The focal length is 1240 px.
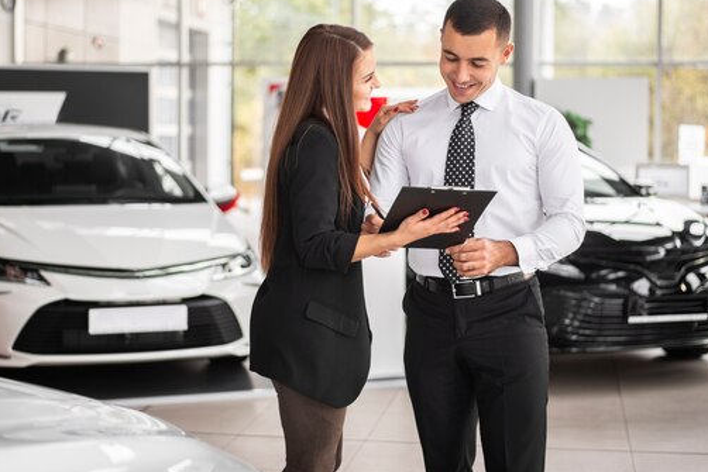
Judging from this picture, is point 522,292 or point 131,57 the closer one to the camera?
point 522,292

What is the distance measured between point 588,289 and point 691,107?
9.86 m

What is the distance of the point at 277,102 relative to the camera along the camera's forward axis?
1267 cm

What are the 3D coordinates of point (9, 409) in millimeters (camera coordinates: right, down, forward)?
(-562, 282, 2035)

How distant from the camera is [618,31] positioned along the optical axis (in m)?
15.4

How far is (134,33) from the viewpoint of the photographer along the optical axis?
1640 cm

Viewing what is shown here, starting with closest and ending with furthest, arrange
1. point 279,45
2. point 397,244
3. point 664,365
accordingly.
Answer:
point 397,244 → point 664,365 → point 279,45

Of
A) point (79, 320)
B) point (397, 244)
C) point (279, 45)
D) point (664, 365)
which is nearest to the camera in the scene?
point (397, 244)

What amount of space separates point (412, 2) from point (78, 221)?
1032 centimetres

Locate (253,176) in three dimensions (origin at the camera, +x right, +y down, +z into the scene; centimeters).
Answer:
(-129, -76, 1590)

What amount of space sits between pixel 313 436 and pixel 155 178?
4396 mm

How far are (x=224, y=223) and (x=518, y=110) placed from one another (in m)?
3.77

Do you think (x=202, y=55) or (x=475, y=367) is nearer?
(x=475, y=367)

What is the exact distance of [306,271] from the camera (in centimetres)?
272

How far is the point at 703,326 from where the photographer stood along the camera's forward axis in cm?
629

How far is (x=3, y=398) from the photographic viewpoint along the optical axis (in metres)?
2.12

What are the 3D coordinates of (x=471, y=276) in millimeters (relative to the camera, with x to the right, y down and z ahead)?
(268, 93, 2825)

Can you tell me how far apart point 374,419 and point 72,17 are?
39.4 feet

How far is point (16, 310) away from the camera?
5692 mm

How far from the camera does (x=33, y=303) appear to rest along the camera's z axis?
18.6 ft

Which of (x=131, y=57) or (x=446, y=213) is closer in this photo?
(x=446, y=213)

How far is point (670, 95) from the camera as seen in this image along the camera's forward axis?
50.3ft

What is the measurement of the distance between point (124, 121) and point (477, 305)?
26.3 ft
